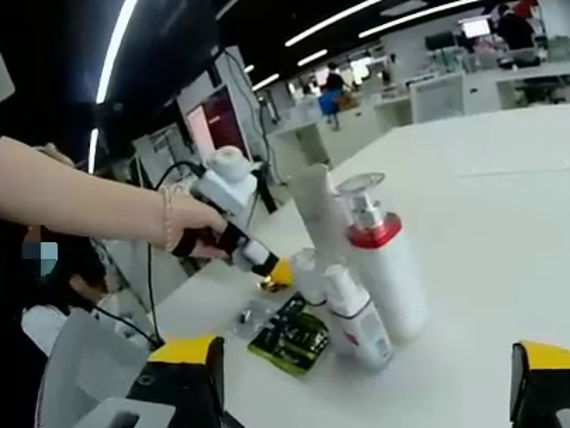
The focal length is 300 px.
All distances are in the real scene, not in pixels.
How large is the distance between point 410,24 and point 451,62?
120.5cm

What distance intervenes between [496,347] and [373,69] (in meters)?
5.852

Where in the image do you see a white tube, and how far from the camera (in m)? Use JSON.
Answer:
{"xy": [317, 207], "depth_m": 0.250}

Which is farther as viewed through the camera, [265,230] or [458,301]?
[265,230]

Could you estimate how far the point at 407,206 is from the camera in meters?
0.514

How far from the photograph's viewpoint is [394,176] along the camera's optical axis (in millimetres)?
678

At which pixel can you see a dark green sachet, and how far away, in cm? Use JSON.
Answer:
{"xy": [292, 337], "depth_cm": 33.7}

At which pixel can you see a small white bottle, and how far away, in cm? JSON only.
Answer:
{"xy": [361, 325], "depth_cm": 22.1}

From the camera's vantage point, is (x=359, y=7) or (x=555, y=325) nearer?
(x=555, y=325)

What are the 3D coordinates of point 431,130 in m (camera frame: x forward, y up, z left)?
(0.943, 0.307, -0.520)

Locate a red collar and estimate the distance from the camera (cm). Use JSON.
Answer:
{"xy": [376, 234], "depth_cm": 22.0}

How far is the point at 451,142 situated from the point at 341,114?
2.429 meters

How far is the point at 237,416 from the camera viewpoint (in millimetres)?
261

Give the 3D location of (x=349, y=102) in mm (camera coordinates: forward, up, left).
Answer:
(3161, 1288, -705)

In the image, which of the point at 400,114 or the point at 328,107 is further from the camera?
the point at 328,107

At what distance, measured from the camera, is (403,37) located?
15.299ft

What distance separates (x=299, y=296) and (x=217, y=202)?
17.3 centimetres

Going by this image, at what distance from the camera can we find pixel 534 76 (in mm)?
1531

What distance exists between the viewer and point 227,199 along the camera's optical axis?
36.8 centimetres

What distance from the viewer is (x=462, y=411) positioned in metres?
0.162

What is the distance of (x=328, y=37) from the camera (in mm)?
5049
